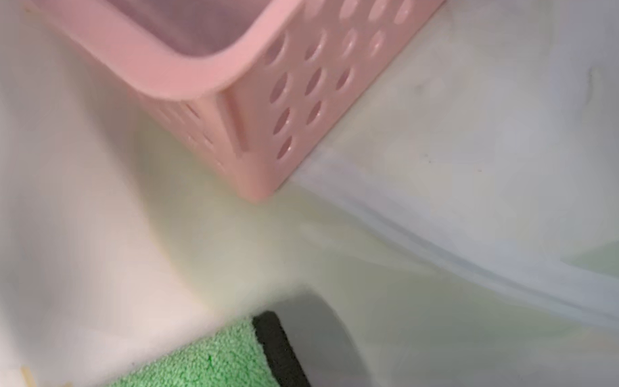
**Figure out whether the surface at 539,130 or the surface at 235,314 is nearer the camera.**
Going with the surface at 235,314.

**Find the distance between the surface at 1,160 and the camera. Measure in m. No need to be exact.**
I'd say 0.18 metres.

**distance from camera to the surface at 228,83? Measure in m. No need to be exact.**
I'd estimate 0.10 metres.

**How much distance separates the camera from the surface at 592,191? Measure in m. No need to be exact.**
Depth: 0.18 metres.

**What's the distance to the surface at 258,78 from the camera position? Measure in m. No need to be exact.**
0.11 metres.

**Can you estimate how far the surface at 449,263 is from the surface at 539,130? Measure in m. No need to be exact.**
That's roughly 0.05 metres.

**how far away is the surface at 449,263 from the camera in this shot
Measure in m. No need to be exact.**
0.17 metres or so.

